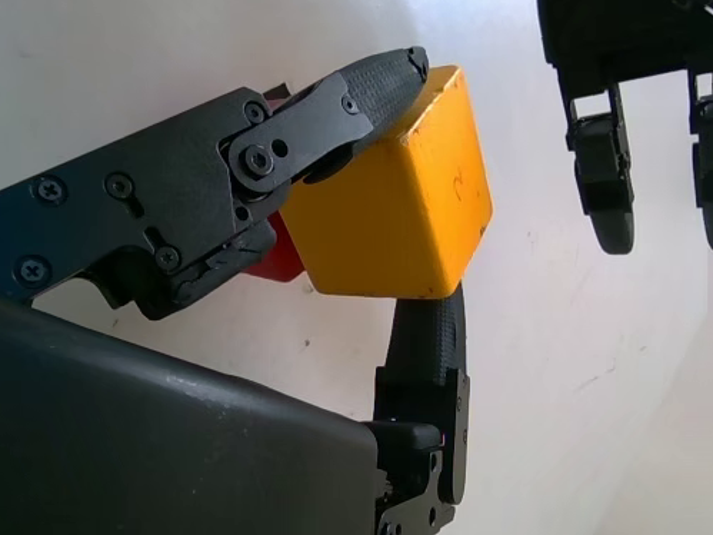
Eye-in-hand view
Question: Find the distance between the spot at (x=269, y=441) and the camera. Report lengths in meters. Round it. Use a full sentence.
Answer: The distance from the camera to the spot at (x=269, y=441) is 0.07 m.

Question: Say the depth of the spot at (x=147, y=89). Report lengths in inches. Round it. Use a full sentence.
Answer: Relative to the camera, the spot at (x=147, y=89) sits at a depth of 8 in.

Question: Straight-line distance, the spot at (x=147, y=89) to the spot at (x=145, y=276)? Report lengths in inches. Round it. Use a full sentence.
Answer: The vector from the spot at (x=147, y=89) to the spot at (x=145, y=276) has a length of 5 in.

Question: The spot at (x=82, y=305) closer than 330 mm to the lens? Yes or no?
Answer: Yes.

